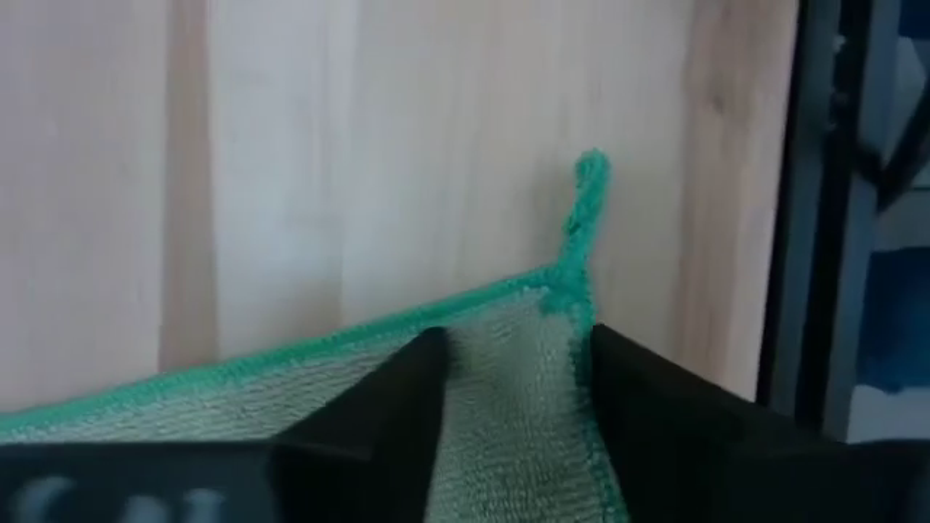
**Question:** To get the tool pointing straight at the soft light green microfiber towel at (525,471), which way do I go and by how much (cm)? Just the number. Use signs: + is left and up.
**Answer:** [-0.3, -2.4]

